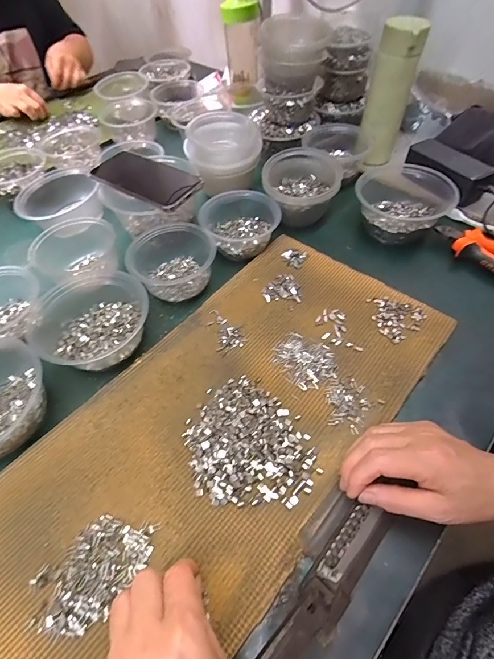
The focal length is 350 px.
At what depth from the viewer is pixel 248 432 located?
13.50 inches

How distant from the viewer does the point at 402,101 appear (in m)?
0.56

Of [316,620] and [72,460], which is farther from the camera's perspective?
[72,460]

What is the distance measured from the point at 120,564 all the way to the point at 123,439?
0.362ft

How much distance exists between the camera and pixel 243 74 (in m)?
0.76

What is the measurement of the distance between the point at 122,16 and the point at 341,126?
41.12 inches

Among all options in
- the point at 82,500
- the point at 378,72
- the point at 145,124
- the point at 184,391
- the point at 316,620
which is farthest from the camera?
the point at 145,124

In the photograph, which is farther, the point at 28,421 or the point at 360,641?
the point at 28,421

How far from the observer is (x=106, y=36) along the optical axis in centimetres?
136.9

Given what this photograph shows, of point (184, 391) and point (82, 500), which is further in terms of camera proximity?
point (184, 391)

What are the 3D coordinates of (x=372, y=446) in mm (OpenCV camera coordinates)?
(105, 98, 290)

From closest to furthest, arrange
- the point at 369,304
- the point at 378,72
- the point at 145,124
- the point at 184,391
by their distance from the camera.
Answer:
the point at 184,391
the point at 369,304
the point at 378,72
the point at 145,124

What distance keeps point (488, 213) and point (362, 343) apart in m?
0.30

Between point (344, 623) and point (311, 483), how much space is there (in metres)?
0.10

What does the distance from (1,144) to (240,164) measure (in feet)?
1.78

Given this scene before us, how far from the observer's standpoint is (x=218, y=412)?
0.36 meters

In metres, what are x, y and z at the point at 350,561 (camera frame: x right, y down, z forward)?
(0.083, 0.186, 0.277)

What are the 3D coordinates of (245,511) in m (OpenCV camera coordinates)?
(-0.001, 0.163, 0.310)

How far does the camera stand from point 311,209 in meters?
0.52

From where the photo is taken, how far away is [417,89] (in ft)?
2.10

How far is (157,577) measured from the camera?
0.24 metres

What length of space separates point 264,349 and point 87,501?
23.7 centimetres

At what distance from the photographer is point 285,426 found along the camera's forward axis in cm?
35.3
